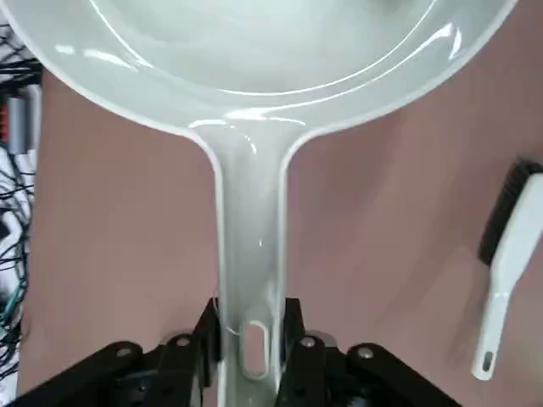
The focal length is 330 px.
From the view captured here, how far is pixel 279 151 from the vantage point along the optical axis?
0.497 feet

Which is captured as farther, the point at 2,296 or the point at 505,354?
the point at 2,296

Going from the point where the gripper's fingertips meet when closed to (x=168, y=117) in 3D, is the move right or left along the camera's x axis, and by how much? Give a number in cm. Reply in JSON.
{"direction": "left", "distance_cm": 3.9}

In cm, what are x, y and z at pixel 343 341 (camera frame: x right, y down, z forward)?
(12.1, 22.9, 56.5)

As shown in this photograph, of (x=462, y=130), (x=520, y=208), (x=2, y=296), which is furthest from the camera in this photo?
(x=2, y=296)

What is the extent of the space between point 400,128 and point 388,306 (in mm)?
280

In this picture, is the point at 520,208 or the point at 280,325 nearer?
the point at 280,325

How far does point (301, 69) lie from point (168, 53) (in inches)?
2.74

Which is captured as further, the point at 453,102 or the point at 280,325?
the point at 453,102

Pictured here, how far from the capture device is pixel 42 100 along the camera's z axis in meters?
0.52

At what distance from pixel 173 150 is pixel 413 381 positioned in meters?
0.48

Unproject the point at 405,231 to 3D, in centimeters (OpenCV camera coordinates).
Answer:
(19.4, 3.5, 48.0)

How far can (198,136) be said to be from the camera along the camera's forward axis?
0.14 metres

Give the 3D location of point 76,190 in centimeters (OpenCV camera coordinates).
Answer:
(-34.0, -3.1, 56.7)

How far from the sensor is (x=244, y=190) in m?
0.15

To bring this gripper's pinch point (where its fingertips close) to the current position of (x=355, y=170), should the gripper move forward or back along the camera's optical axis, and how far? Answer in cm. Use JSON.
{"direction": "forward", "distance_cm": 30.8}

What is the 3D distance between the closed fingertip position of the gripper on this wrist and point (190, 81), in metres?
0.12

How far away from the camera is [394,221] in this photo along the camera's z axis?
478 millimetres

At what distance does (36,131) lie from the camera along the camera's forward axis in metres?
0.54

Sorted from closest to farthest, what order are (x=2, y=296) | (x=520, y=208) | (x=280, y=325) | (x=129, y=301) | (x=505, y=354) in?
(x=280, y=325)
(x=520, y=208)
(x=505, y=354)
(x=129, y=301)
(x=2, y=296)

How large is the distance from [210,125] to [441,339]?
542 mm

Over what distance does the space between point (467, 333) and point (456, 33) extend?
1.700 ft

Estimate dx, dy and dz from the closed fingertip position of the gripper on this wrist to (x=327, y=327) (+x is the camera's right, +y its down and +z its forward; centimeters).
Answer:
(10.1, 15.4, 40.6)

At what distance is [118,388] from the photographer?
0.320 feet

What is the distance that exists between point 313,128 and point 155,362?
4.35 inches

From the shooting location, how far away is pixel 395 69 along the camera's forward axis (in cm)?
15.7

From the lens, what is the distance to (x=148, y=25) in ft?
0.55
